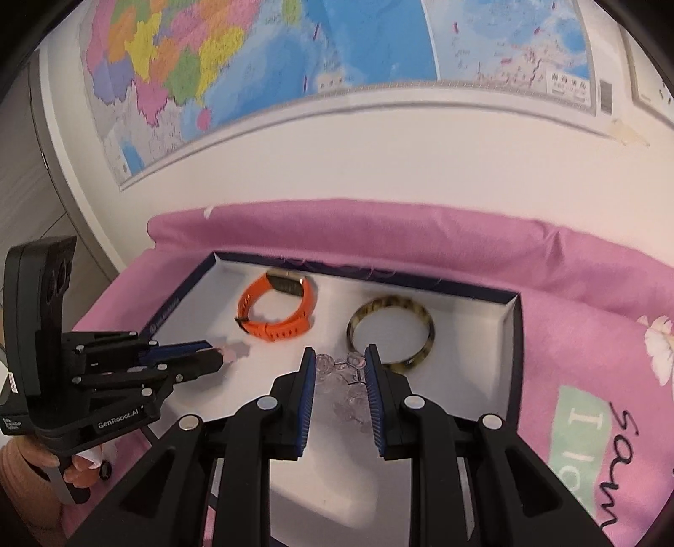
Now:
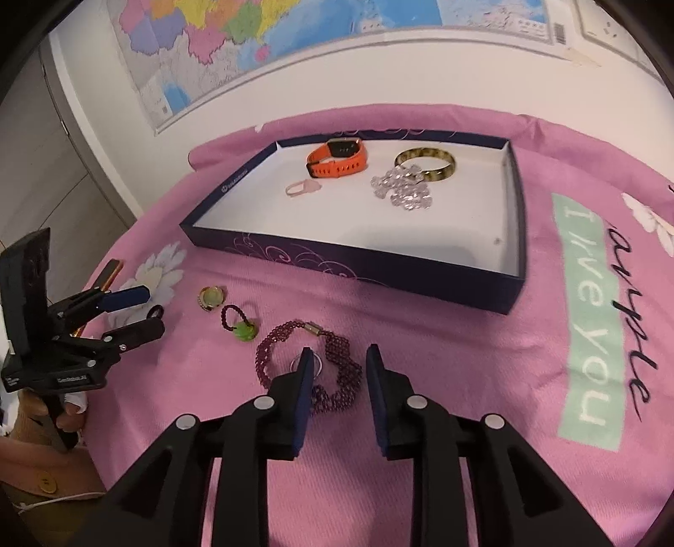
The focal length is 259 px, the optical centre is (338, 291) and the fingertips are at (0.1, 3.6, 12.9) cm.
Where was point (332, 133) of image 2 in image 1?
[275, 256]
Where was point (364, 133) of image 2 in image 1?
[312, 265]
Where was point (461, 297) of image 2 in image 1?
out of view
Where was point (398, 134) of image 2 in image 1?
[358, 273]
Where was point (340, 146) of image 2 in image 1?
[281, 283]
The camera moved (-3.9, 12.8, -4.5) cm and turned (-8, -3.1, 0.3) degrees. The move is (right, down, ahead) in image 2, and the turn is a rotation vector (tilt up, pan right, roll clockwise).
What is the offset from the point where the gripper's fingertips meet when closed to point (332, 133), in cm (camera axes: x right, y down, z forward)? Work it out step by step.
Same point in image 1: (275, 256)
Lens distortion: too large to triangulate
Estimated depth ≈ 26.9 cm
Right of the camera ≈ -0.7 cm
Down from the camera ≈ -19.0 cm
From the fingertips = (right, down, depth) - fingertips = (-0.7, -19.0, 26.9) - (0.1, 3.6, 12.9) = (-0.8, -22.6, 14.0) cm
Is that point where the fingertips would close? no
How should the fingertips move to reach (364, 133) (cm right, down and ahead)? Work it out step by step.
Same point in image 1: (312, 265)
Lens distortion: too large to triangulate
Estimated depth ≈ 25.3 cm
Right of the camera ≈ 2.9 cm
Down from the camera ≈ -17.9 cm
From the fingertips = (right, down, depth) - fingertips = (2.9, -17.9, 25.3) - (0.1, 3.6, 12.9) = (2.8, -21.5, 12.4) cm
Is that point where the fingertips would close? no
